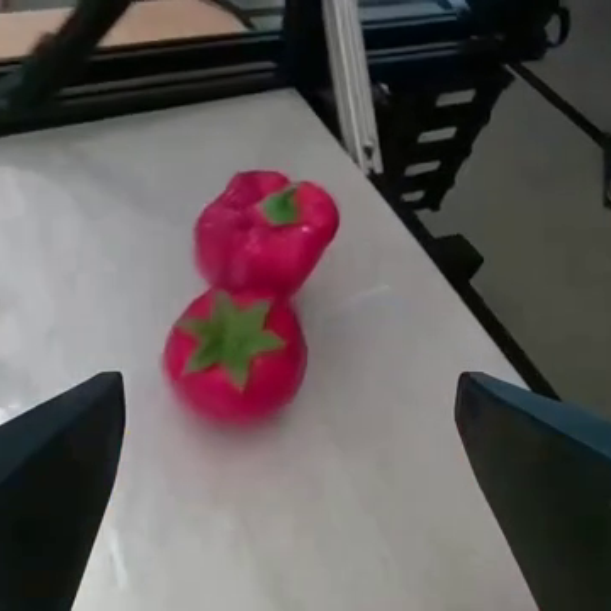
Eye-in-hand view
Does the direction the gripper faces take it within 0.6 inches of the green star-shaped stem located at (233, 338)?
No.
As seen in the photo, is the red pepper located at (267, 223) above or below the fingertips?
Above.
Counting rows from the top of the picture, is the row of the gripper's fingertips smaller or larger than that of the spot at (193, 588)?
Smaller.
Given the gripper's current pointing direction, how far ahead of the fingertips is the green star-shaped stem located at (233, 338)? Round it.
Around 5 inches.
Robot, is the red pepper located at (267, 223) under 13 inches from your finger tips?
Yes.
